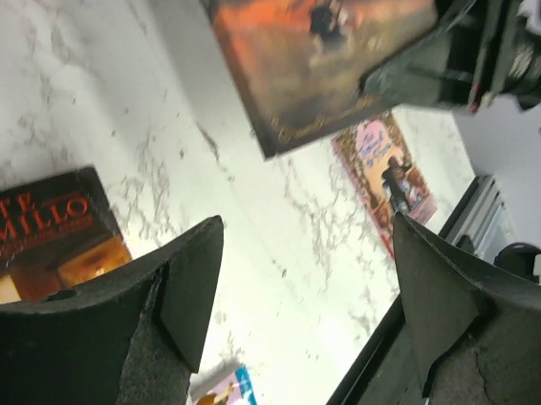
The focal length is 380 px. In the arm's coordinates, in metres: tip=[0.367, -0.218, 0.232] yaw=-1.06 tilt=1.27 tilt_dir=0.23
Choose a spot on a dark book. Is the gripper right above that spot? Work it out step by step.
Dark book: pixel (304, 17)
Going straight down, the gripper lands at: (139, 256)
Offset right in the picture ≈ 0.036 m
Offset up in the picture ≈ 0.146 m
Picture right, in the arm's axes = (cos(yaw), sin(yaw)) = (cos(-1.06), sin(-1.06)) = (0.489, -0.872)
Picture up, in the arm's axes = (-sin(yaw), cos(yaw)) = (0.872, 0.489)
Move = offset right * picture right + offset up * picture up = 0.036 * (0.489, -0.872) + 0.146 * (0.872, 0.489) = (0.145, 0.040) m
Target = tip + move = (0.367, -0.218) + (0.145, 0.040) = (0.512, -0.178) m
Length of the move = sqrt(0.145^2 + 0.040^2) = 0.150 m
Lined up (within 0.02 m)? 0.150 >= 0.02, so no
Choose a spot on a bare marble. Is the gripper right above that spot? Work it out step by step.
Bare marble: pixel (116, 82)
Going straight down, the gripper lands at: (139, 256)
Offset right in the picture ≈ -0.039 m
Offset up in the picture ≈ 0.141 m
Picture right, in the arm's axes = (cos(yaw), sin(yaw)) = (cos(-1.06), sin(-1.06)) = (0.489, -0.872)
Picture up, in the arm's axes = (-sin(yaw), cos(yaw)) = (0.872, 0.489)
Move = offset right * picture right + offset up * picture up = -0.039 * (0.489, -0.872) + 0.141 * (0.872, 0.489) = (0.104, 0.103) m
Target = tip + move = (0.367, -0.218) + (0.104, 0.103) = (0.471, -0.115) m
Length of the move = sqrt(0.104^2 + 0.103^2) = 0.146 m
Lined up (within 0.02 m)? 0.146 >= 0.02, so no
